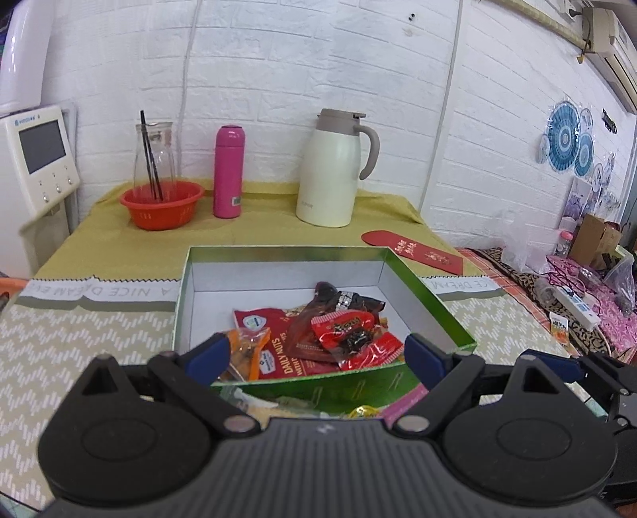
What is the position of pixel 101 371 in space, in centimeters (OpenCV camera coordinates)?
(-7.7, 3.6, 7.4)

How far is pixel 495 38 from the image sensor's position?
1.978ft

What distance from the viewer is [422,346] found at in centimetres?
12.7

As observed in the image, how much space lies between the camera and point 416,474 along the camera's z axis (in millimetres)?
41

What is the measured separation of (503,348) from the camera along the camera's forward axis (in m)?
0.363

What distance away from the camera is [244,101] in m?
0.575

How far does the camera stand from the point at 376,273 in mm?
442

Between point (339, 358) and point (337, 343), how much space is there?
17mm

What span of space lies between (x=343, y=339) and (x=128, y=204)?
46.0 cm

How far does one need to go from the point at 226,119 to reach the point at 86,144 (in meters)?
0.367

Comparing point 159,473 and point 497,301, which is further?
point 497,301

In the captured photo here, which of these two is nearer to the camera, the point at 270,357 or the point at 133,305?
the point at 270,357

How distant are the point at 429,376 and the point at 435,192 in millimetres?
806

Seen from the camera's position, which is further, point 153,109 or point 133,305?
point 153,109

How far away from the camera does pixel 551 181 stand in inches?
37.20

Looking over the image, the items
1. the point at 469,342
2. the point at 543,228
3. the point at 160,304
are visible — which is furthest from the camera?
the point at 543,228

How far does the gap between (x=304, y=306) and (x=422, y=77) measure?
0.670 meters

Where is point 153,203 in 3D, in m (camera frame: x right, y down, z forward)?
(-0.348, -0.122, 0.508)

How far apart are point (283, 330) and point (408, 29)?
76.2 cm

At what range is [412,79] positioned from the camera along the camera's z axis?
2.100 ft

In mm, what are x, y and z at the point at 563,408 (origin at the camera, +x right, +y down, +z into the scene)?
(57, 35, 48)

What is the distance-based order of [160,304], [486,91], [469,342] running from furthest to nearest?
[486,91], [160,304], [469,342]

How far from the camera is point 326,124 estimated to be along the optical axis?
573 millimetres
